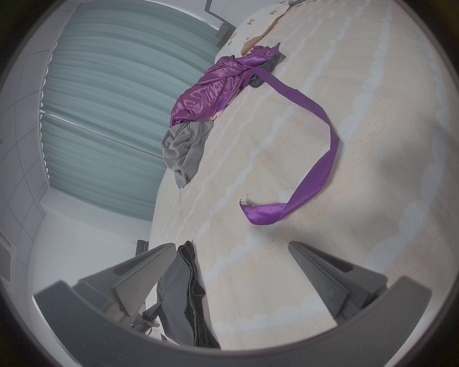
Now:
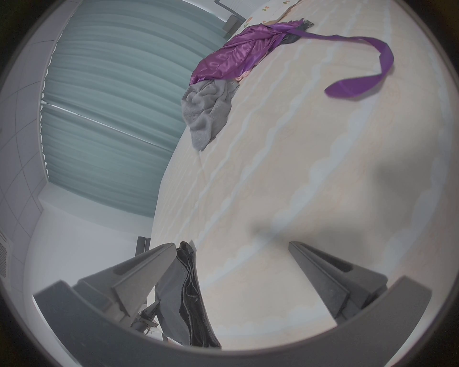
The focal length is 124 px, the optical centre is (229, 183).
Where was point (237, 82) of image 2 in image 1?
[212, 121]
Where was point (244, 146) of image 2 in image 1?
[201, 210]
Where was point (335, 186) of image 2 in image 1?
[227, 274]
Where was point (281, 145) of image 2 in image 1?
[214, 228]
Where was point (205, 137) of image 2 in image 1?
[182, 180]
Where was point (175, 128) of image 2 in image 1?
hidden
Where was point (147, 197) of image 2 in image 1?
[145, 202]
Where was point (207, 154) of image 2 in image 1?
[184, 195]
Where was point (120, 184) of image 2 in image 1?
[119, 190]
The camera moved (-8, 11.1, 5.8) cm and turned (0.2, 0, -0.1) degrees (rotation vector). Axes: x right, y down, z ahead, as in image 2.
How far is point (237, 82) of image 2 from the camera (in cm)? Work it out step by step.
In image 1: (212, 121)
Lens distortion: too large to triangulate
Estimated depth ≈ 31.5 cm
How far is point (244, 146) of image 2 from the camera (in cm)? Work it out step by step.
In image 1: (201, 210)
Lens distortion: small
With the camera's turn undone = (201, 210) rotated by (-0.2, 0, 0.1) degrees = (201, 210)
Shift in y = 210 − 146 = 64 px
Pixels from centre = 210 − 183 = 27 px
Depth = (focal length × move down − pixels from centre × move ahead) / shift = (124 × 11.1 − 27 × 5.8) / 64 = (1376.4 − 156.6) / 64 = 1219.8 / 64 = 19.1 cm
